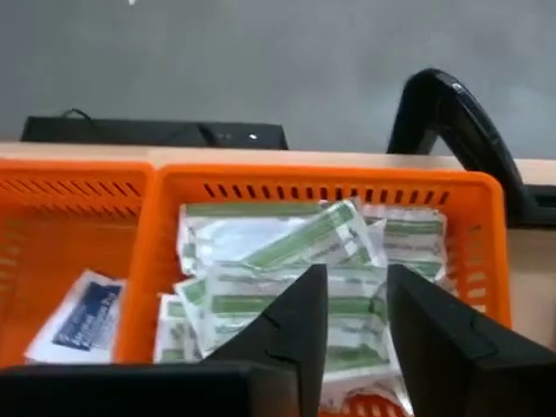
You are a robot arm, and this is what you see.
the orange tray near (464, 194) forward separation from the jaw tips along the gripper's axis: 6.2 cm.
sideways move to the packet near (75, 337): 13.1 cm left.
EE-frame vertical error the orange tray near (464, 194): 0.5 cm up.
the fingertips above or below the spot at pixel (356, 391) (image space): Above.
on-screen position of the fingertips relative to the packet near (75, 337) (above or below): Above.
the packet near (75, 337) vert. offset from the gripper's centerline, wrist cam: 6.7 cm down.
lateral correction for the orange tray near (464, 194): Right.
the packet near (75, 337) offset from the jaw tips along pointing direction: 5.7 cm.
